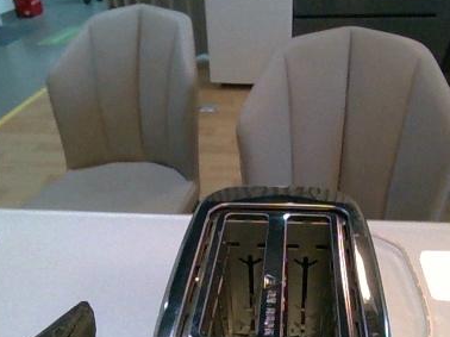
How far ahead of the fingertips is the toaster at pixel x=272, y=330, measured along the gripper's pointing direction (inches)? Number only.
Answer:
6.0
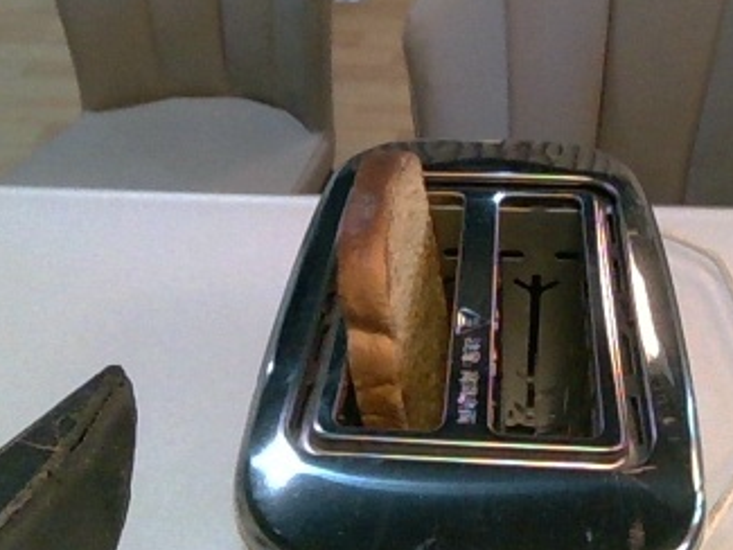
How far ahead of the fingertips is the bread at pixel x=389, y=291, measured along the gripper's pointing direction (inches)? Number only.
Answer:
7.4
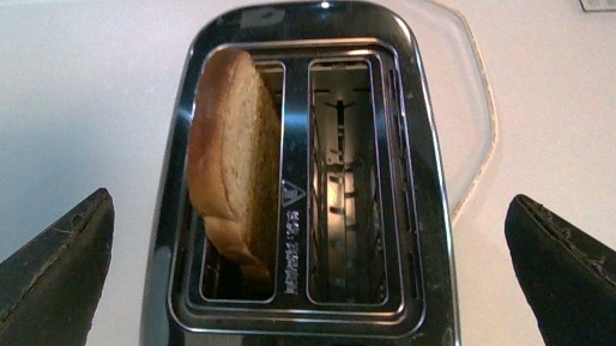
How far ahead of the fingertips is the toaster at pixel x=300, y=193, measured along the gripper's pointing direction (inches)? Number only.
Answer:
4.7
